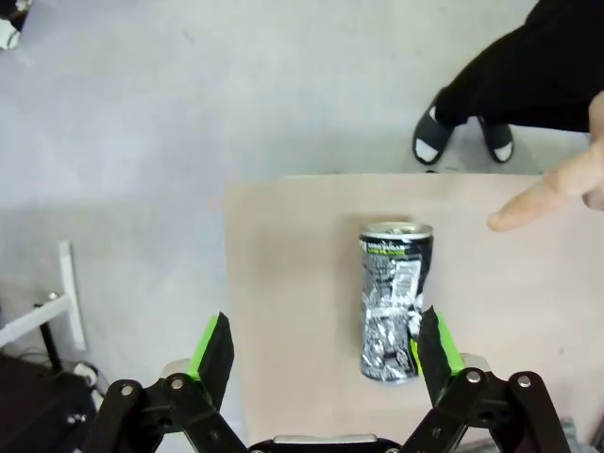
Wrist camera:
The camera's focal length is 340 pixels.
Would you say the dark can near 395,300 or the worktop near 282,283 is farther from the camera? -> the worktop
In terms of distance to the camera, which is greater: the spot at 105,183 or the spot at 539,310? -> the spot at 105,183
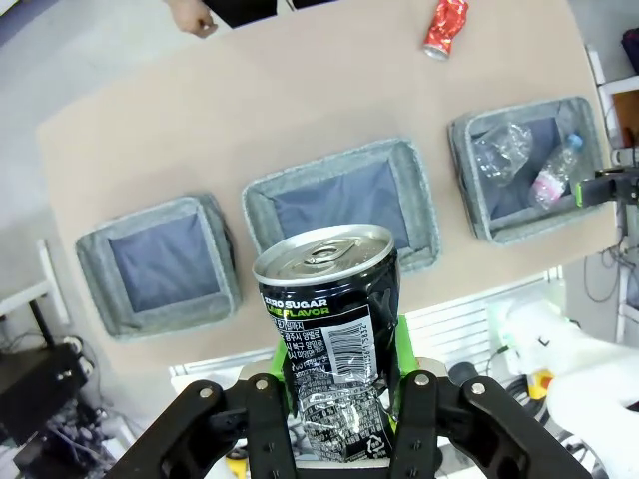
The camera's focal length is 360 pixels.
Would you say the spot at 236,34 or the dark can near 334,300 is farther from the camera? -> the spot at 236,34
In terms of distance to the camera, which is greater: the spot at 457,218 or the spot at 411,331? -> the spot at 411,331
